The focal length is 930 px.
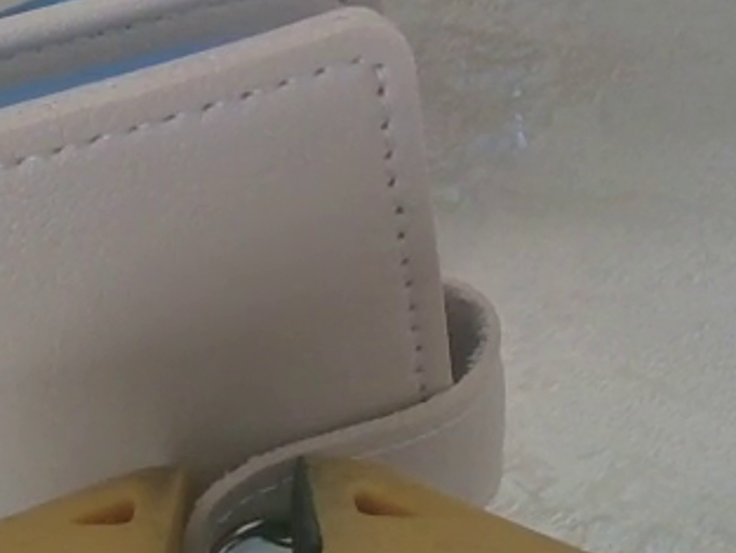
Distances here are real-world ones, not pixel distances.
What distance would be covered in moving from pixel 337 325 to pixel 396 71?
0.025 metres

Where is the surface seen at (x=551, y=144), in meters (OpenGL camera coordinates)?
(0.051, 0.038, -0.268)

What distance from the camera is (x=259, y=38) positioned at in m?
0.072

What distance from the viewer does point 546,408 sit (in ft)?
0.863

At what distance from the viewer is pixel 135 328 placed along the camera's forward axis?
0.265ft

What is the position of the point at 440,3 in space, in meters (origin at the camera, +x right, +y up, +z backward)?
(0.022, 0.084, -0.282)

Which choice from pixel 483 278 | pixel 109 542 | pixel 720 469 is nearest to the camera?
pixel 109 542

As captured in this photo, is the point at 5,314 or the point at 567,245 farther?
the point at 567,245

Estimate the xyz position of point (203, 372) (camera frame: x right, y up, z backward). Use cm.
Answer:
(-1.5, -0.9, -8.6)

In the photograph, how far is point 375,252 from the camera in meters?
0.084

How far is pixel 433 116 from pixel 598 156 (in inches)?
1.91

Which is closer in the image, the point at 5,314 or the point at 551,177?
the point at 5,314

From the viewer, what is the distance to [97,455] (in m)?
0.087

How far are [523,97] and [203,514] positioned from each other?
205mm

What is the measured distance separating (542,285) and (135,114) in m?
0.207

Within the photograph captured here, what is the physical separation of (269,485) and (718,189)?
0.195 meters

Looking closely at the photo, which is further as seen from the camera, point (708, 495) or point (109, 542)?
point (708, 495)

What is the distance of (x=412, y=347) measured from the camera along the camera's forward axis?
9.2 cm

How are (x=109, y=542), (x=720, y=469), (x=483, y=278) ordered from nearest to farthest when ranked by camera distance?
(x=109, y=542)
(x=720, y=469)
(x=483, y=278)

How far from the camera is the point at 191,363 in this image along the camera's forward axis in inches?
3.33

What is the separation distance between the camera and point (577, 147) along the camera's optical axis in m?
0.266

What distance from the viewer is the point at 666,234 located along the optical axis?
0.257m

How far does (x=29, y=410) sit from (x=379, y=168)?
3.8cm
